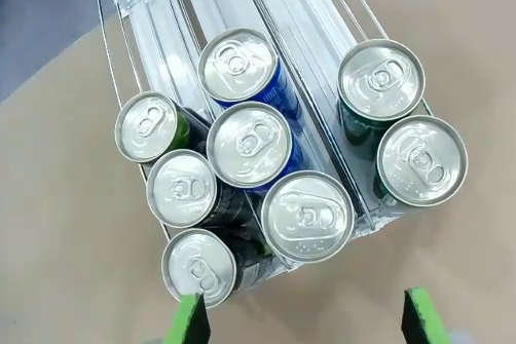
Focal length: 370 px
Sliding the green can at [380, 82] toward the blue-and-white can at [253, 146]? Push it left or right, as the camera sees it? left
Which of the green can at [380, 82] or the blue-and-white can at [253, 146] sits with a smaller gap to the image's lower border? the blue-and-white can
Viewed from the camera, which direction does the blue-and-white can at [253, 146] move if it trades places with the green can at [380, 82]: right or left? right
